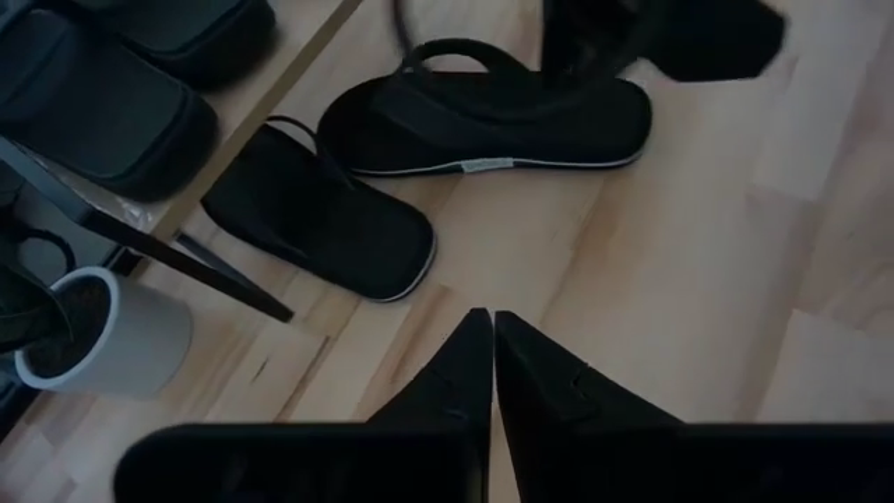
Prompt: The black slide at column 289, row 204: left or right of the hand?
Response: left

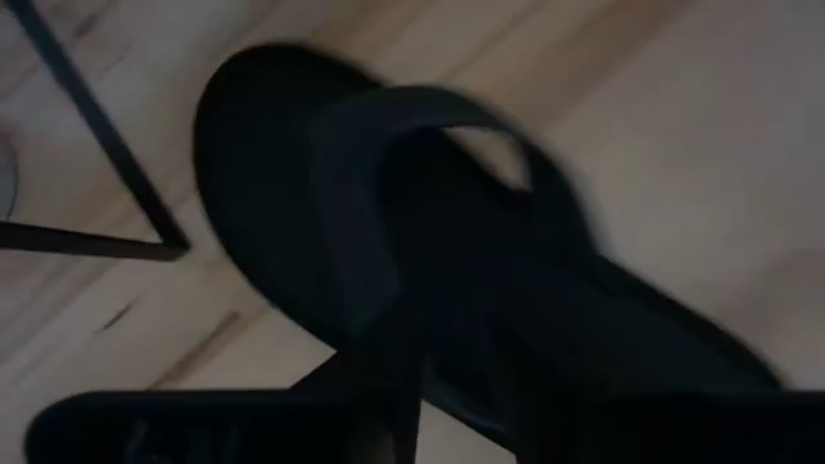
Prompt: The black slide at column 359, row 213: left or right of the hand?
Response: left

